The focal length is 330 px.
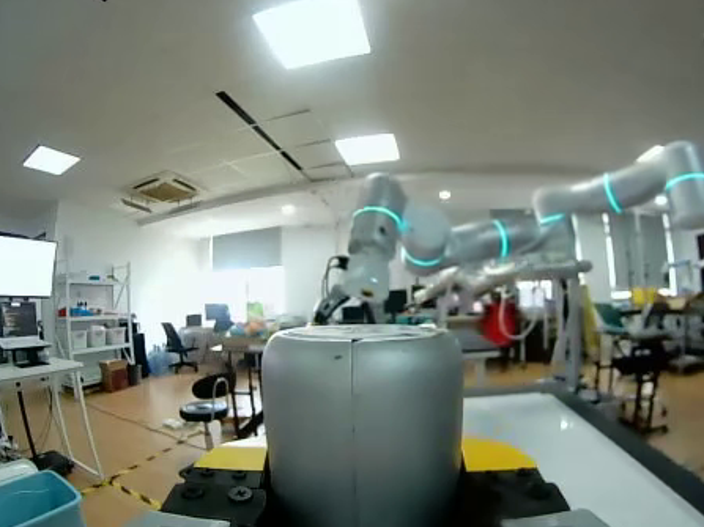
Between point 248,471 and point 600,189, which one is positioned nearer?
point 248,471

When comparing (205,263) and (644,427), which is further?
(205,263)

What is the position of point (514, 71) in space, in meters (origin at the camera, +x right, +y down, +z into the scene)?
(1.176, -1.487, 1.995)

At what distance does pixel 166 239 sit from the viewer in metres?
5.025

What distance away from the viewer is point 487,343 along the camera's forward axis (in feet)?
5.591

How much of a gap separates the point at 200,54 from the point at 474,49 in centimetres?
180.1

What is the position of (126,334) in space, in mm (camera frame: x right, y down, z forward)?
(-3308, 936, 3989)

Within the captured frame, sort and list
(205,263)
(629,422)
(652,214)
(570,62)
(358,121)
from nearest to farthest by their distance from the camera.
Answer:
1. (629,422)
2. (570,62)
3. (358,121)
4. (652,214)
5. (205,263)

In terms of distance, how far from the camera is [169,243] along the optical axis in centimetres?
508.4

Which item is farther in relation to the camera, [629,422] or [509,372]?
[509,372]

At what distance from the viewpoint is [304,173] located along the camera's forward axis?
401.9 cm

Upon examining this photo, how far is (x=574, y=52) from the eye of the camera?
5.266ft

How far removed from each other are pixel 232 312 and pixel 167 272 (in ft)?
4.325

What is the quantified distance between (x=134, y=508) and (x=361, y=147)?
11.597 ft

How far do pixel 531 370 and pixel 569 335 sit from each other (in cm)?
182.0

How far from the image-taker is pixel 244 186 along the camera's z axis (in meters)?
4.253

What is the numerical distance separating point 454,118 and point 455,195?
6.216 feet

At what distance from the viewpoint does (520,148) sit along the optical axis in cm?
321.7

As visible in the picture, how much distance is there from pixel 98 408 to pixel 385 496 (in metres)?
3.905

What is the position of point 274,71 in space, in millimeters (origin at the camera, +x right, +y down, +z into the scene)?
(-559, -1376, 2050)

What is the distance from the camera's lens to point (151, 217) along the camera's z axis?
15.020 feet

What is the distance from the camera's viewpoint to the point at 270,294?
203.36 inches

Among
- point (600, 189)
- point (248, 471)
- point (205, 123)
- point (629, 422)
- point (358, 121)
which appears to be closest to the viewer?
point (248, 471)
